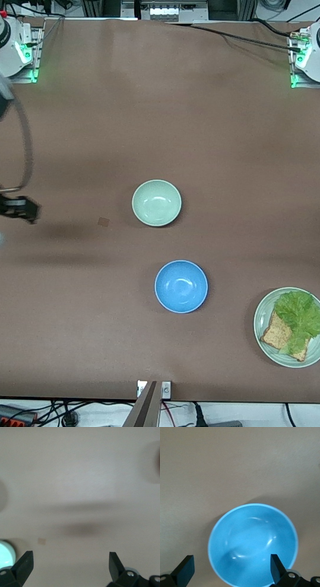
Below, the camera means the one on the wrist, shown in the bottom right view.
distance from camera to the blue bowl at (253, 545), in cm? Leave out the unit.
23
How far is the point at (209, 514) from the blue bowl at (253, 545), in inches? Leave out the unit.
4
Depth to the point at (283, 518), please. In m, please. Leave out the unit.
0.19
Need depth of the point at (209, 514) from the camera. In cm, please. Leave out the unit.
23
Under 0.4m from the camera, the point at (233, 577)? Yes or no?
yes
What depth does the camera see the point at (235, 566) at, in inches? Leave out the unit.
8
